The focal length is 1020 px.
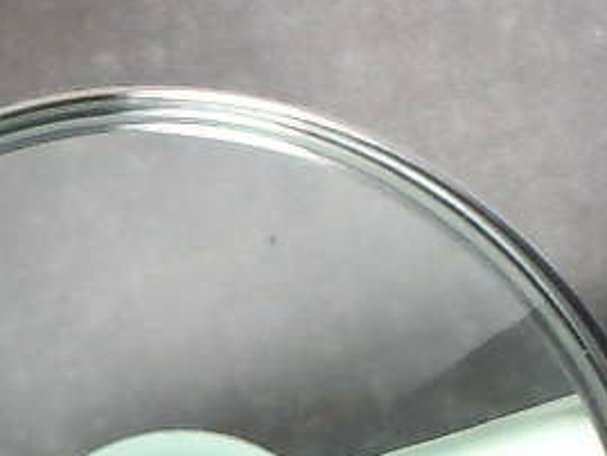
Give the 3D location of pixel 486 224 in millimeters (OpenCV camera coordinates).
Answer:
(28, 0, 165)

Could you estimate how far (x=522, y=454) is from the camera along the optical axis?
27.0cm

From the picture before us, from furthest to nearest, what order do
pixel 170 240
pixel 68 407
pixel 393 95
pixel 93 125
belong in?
pixel 393 95 → pixel 170 240 → pixel 68 407 → pixel 93 125

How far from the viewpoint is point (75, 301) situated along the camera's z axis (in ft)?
1.179

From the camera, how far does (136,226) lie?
37.1cm

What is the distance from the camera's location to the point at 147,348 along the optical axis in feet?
1.186

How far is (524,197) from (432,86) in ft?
0.182

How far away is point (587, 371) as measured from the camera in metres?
0.161

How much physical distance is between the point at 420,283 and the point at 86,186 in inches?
5.09

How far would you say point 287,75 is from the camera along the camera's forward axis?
1.310ft

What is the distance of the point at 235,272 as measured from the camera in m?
0.376

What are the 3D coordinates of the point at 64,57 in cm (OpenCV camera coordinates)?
(-8.8, -6.3, 38.1)

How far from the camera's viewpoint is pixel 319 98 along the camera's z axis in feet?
1.312

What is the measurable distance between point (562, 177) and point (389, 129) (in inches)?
2.77

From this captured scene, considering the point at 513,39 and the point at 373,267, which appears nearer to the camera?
the point at 373,267

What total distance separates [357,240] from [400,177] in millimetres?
226

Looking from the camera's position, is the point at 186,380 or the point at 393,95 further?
the point at 393,95

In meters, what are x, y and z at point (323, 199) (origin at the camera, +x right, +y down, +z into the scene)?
(0.007, -0.010, 0.391)

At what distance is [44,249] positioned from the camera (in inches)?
14.22

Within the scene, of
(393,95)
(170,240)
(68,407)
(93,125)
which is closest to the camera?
(93,125)

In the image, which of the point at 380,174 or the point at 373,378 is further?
the point at 373,378

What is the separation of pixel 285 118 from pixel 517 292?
0.045m
